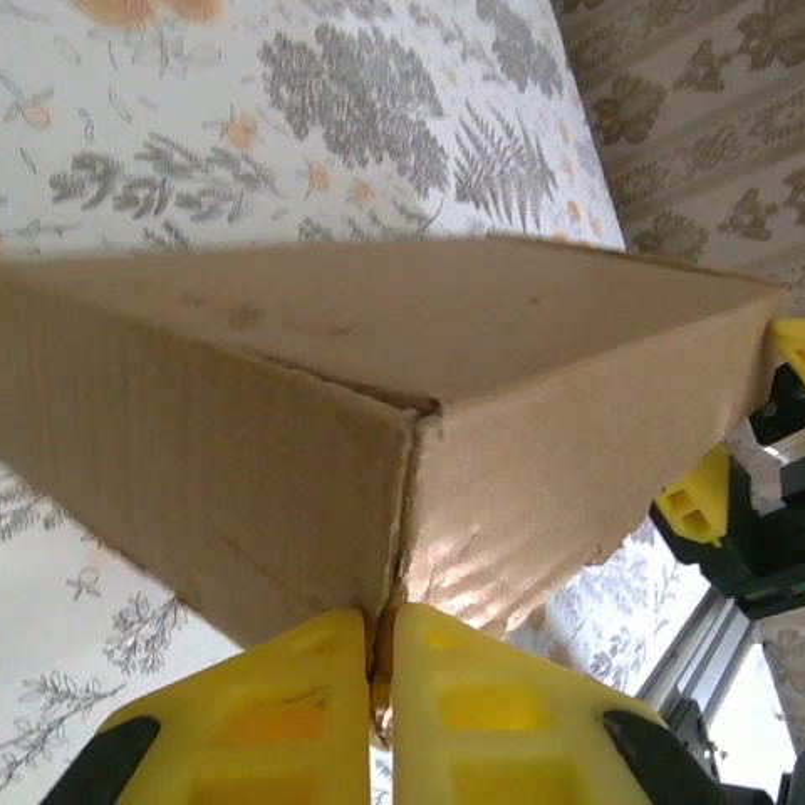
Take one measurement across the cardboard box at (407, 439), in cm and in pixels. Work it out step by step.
Real size ≈ 24.0 cm
Opposite edges: (3, 458), (734, 424)
Size in pixels = √((734 - 3)² + (458 - 424)²) = 732 px
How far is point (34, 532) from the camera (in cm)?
19.7
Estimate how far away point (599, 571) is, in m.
0.436
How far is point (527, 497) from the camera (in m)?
0.114
